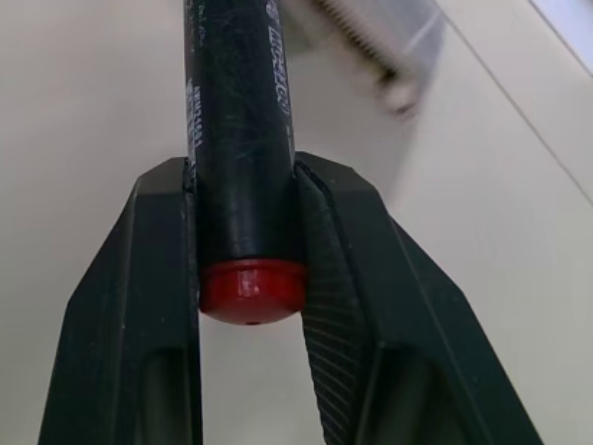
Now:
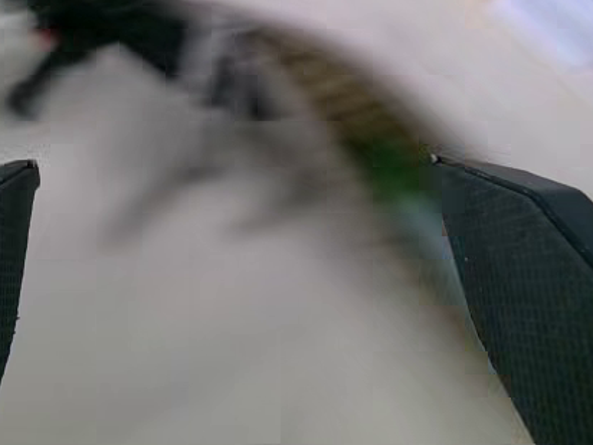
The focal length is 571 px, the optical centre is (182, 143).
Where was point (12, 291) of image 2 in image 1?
on the gripper
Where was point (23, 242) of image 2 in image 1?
on the gripper
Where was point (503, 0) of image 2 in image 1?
out of view
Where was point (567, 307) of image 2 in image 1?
on the gripper
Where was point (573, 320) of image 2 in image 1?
on the gripper
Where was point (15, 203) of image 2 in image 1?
on the gripper
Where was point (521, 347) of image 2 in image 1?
on the gripper
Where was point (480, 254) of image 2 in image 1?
on the gripper
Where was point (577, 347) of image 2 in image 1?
on the gripper
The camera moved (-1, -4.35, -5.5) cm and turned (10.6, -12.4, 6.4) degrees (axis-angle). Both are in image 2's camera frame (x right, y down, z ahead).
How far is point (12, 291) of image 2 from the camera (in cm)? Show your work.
Match in image 1: it moves with the camera, so can't triangulate
Depth ≈ 8.7 cm
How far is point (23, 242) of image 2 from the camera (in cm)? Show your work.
Match in image 1: it moves with the camera, so can't triangulate
Depth ≈ 9.4 cm
